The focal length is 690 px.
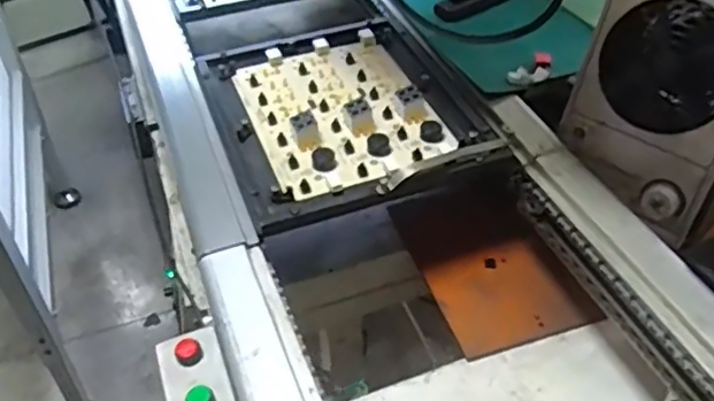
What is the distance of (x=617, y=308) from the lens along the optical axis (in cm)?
52.7

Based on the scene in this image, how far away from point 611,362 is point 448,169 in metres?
0.212

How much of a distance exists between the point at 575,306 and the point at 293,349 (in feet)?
0.921

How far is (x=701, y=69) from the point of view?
0.569m

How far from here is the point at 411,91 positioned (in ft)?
2.177

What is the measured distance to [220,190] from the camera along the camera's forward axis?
0.581 meters

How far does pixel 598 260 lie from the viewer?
53.4cm

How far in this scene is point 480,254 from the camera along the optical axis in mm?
663

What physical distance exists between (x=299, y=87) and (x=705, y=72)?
14.68 inches

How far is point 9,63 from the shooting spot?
1382 mm

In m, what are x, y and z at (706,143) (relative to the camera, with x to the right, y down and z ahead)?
(0.291, -0.048, 0.572)

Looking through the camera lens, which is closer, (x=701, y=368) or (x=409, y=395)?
(x=701, y=368)

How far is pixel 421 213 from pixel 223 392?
322 millimetres

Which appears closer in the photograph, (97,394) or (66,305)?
(97,394)

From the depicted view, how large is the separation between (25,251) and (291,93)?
665 mm

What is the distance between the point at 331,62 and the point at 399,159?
169 millimetres

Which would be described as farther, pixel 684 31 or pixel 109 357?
pixel 109 357

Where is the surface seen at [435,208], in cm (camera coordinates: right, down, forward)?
(7.9, 0.8, 69.8)

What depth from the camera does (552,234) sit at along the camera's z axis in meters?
0.589

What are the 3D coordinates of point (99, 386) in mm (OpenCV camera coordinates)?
(-489, 354, 1304)

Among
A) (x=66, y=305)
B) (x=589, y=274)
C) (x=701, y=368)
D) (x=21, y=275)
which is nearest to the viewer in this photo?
(x=701, y=368)

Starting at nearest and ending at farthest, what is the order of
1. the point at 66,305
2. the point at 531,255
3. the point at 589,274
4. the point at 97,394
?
the point at 589,274 < the point at 531,255 < the point at 97,394 < the point at 66,305

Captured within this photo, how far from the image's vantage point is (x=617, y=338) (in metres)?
0.590
